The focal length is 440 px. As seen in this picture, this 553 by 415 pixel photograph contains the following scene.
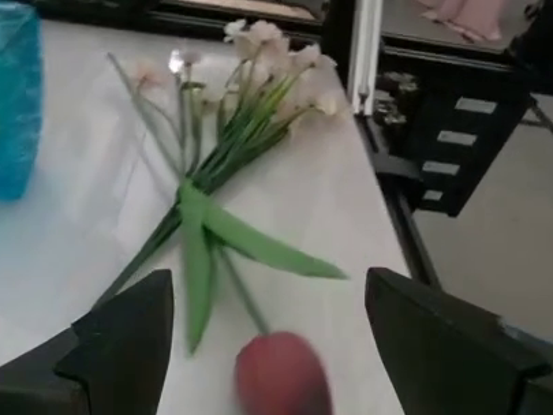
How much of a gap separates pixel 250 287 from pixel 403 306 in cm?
14.7

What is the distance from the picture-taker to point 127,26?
1.492ft

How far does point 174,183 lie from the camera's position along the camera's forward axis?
0.919 feet

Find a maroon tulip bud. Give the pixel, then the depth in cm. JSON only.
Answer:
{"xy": [284, 391], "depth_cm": 15.8}

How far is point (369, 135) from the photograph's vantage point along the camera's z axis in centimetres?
39.8

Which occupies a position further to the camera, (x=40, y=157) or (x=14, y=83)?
(x=40, y=157)

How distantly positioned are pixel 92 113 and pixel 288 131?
150mm

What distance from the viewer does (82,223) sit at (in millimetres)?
239

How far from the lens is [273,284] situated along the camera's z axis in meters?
0.233

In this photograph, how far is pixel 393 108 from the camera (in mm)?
555

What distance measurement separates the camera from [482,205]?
1.791 m

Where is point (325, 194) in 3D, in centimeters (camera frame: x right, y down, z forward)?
(3.1, -0.8, 29.9)

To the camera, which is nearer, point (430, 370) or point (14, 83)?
point (430, 370)

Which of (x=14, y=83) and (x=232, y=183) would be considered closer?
(x=14, y=83)

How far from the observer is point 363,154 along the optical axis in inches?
13.45

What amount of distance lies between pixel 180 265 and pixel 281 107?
0.158 m

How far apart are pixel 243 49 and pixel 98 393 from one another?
336mm

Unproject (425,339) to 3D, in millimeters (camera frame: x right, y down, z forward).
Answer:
(26, 24, 82)
